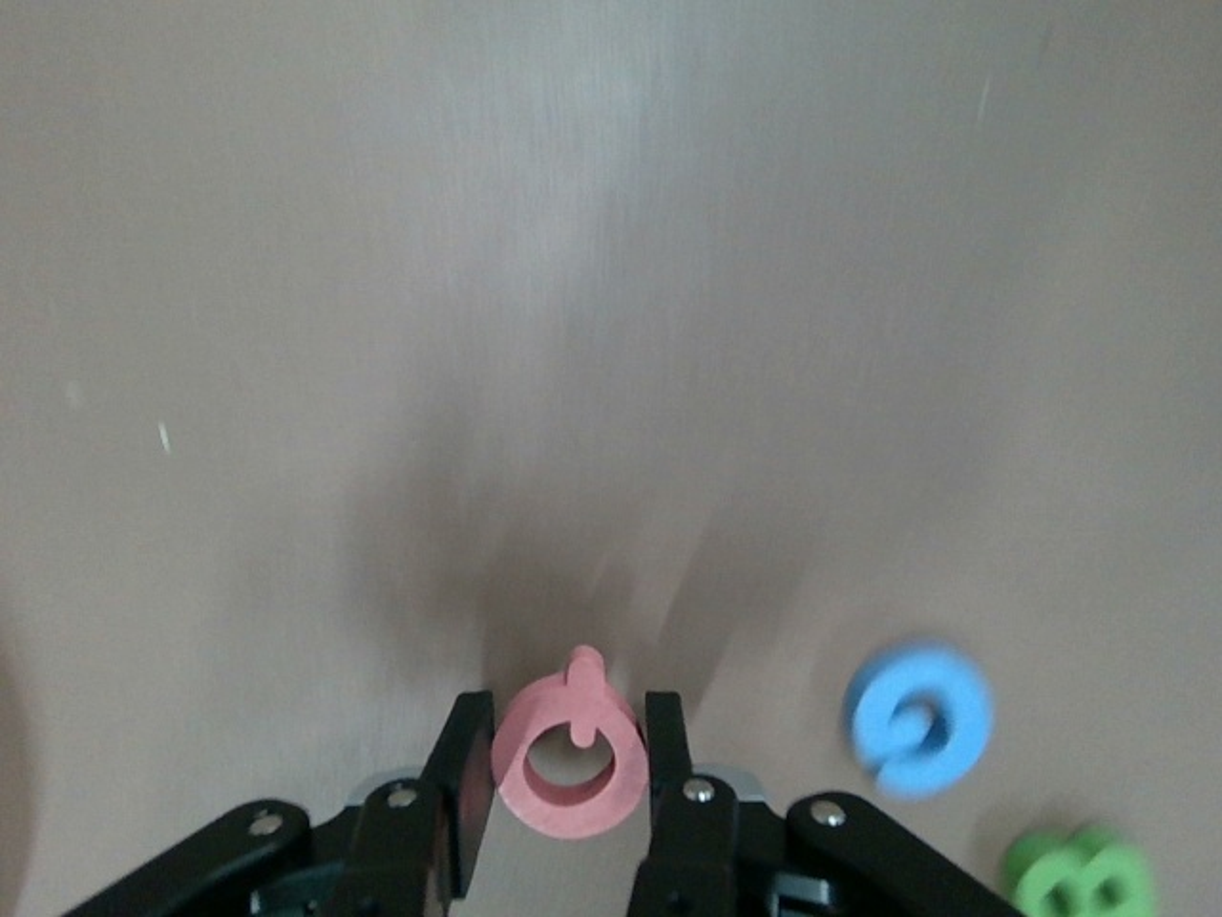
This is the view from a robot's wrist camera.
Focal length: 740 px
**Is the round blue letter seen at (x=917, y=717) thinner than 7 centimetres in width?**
yes

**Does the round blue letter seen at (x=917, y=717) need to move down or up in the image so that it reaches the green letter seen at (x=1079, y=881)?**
down

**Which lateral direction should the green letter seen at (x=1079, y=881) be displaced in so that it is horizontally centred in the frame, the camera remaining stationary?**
left

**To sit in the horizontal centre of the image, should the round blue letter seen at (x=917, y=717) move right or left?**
left

